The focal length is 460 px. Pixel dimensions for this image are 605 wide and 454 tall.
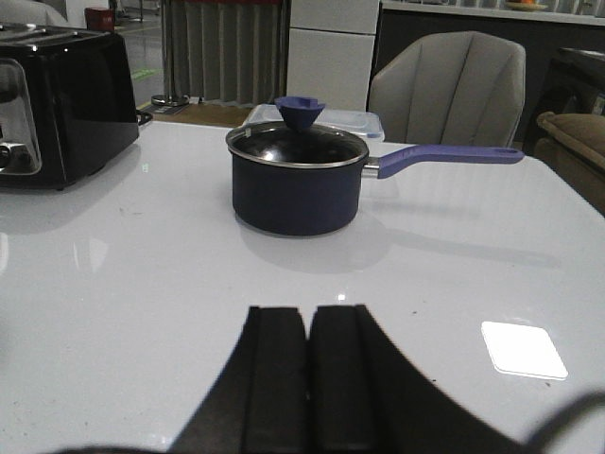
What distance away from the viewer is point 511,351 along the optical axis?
39.2cm

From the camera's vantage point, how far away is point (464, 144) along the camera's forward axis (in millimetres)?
1491

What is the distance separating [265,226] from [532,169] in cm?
53.1

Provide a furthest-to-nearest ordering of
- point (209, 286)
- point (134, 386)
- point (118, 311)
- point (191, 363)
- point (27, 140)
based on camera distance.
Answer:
point (27, 140) → point (209, 286) → point (118, 311) → point (191, 363) → point (134, 386)

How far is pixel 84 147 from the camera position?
2.032 ft

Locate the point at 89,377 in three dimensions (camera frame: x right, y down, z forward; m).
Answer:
(-0.151, 0.116, 0.337)

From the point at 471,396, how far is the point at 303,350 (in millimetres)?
299

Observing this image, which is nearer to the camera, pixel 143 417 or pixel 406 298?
pixel 143 417

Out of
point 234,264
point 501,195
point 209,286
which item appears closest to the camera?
point 209,286

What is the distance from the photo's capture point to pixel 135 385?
1.094 feet

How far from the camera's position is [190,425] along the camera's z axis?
0.07 metres

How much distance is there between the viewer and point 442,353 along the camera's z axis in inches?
15.13

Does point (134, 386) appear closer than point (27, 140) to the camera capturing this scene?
Yes

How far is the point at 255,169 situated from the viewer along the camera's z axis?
51.3 cm

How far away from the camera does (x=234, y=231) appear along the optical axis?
54.7 centimetres

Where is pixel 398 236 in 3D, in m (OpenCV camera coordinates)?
(0.120, 0.025, 0.563)

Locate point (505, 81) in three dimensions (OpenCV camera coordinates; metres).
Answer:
(0.599, -0.390, 1.366)

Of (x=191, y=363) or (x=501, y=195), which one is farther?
(x=501, y=195)

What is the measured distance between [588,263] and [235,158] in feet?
1.38

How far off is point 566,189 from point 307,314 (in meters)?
0.54

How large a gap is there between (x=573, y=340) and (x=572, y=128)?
1.24 metres

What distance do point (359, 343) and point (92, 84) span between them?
0.64 metres

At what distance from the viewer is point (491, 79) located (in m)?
1.41
